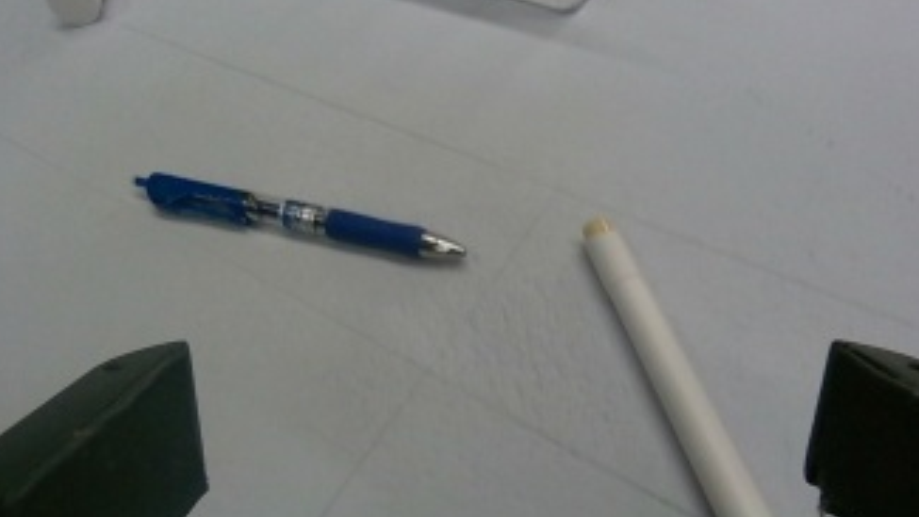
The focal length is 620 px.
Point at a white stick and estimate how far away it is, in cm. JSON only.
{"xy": [705, 442], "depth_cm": 18.2}
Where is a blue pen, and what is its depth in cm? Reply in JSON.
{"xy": [301, 216], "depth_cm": 23.8}
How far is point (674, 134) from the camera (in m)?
0.25
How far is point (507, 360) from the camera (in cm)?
20.8
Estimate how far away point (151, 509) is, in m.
0.08
